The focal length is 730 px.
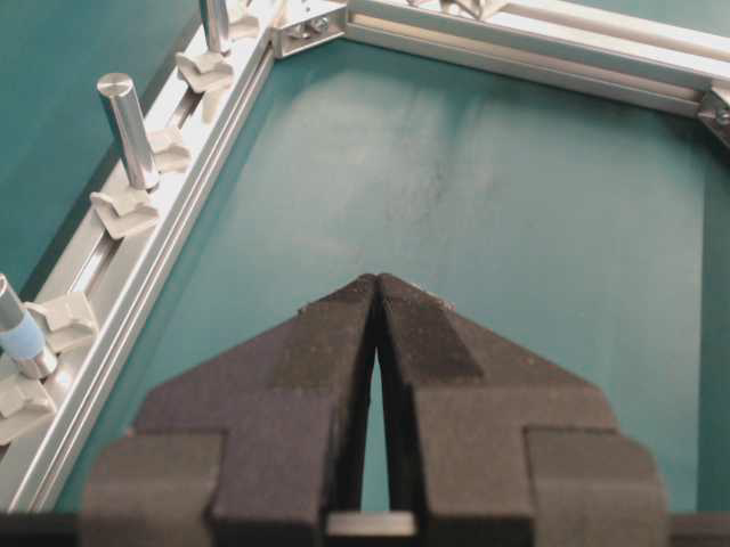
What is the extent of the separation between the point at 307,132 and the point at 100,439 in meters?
0.16

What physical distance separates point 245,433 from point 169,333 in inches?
8.35

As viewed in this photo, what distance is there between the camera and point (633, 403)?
0.906ft

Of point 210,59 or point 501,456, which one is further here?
point 210,59

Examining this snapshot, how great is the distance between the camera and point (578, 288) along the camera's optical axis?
0.30m

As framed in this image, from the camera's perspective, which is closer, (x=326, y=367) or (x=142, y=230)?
(x=326, y=367)

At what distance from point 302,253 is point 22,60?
6.94 inches

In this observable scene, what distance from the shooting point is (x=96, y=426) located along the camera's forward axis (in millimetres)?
258

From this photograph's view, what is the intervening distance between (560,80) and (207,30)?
0.17m

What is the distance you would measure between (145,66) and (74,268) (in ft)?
0.45

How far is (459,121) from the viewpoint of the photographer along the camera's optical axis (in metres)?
0.35

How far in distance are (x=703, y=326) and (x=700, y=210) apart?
6.1cm

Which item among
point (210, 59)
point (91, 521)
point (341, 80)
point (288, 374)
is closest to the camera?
point (91, 521)

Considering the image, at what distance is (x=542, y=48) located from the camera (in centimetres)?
35.1

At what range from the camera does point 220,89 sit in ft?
1.01

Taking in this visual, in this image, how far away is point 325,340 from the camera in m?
0.10

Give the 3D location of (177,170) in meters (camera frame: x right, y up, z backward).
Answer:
(-0.069, 0.039, -0.286)

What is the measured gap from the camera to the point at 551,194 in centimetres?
32.7

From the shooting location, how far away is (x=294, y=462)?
72mm

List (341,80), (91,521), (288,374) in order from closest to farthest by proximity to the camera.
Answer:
1. (91,521)
2. (288,374)
3. (341,80)

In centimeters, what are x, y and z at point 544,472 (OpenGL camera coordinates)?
(1.9, -2.0, -7.0)

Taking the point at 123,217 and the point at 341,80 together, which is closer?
the point at 123,217

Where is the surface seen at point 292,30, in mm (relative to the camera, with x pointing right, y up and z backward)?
(-28, 115, -349)
